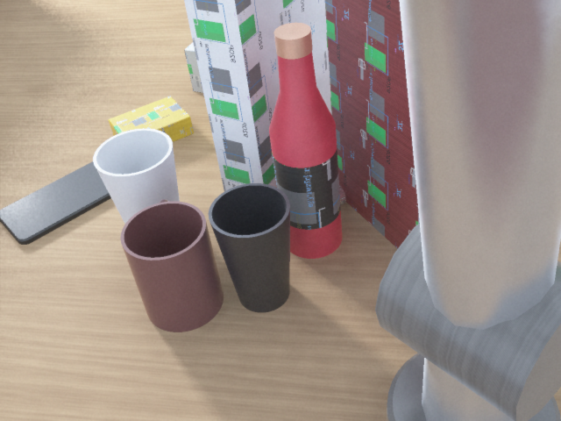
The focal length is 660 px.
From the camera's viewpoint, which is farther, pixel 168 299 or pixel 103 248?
pixel 103 248

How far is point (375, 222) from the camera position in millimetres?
677

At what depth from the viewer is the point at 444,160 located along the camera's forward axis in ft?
0.933

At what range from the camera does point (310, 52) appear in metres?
0.537

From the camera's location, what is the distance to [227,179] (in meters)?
0.715

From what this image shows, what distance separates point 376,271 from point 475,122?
0.390 meters

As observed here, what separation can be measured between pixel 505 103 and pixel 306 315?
0.387 metres

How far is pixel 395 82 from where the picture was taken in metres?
0.539

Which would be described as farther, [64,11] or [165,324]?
[64,11]

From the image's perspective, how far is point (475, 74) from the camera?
0.800ft

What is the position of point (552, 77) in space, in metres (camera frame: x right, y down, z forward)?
(0.101, -0.049, 0.245)

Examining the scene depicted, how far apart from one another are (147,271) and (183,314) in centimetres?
6.0

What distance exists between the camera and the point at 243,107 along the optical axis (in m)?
0.634

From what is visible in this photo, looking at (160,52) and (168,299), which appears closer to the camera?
(168,299)

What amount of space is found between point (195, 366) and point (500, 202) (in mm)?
362

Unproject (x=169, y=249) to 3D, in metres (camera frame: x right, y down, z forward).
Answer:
(-0.107, 0.038, 0.636)

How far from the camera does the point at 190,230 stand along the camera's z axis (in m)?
0.617
